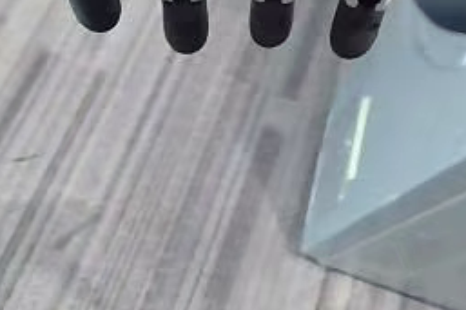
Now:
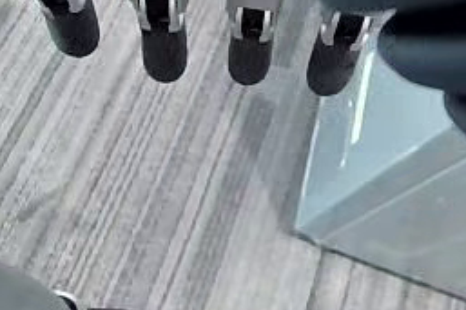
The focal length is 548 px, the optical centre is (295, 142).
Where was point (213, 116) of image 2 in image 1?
[227, 148]
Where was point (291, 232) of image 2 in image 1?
[297, 254]
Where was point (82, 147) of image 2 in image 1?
[111, 180]
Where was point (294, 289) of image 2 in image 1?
[301, 305]
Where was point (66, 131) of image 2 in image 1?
[96, 166]
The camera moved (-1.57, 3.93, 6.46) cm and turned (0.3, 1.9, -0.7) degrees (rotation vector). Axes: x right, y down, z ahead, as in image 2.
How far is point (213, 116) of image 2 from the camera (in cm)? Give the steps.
Match in image 1: (227, 148)
Lens distortion: small
With the camera's turn undone = (227, 148) rotated by (-0.3, -1.9, 0.7) degrees = (208, 150)
Shift in y = 150 − 116 = 34 px
Pixels from centre = 150 − 142 = 8 px
Depth = (focal length × move down − pixels from centre × move ahead) / shift = (548 × 3.93 − 8 × 6.46) / 34 = (2153.64 − 51.68) / 34 = 2101.96 / 34 = 61.8 cm
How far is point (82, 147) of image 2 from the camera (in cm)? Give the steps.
Match in image 1: (111, 180)
Lens distortion: small
With the camera's turn undone = (111, 180) rotated by (-0.3, -1.9, 0.7) degrees = (90, 181)
Shift in y = 181 − 147 = 34 px
Pixels from centre = 181 − 142 = 39 px
Depth = (focal length × move down − pixels from centre × move ahead) / shift = (548 × 3.93 − 39 × 6.46) / 34 = (2153.64 − 251.94) / 34 = 1901.7 / 34 = 55.9 cm
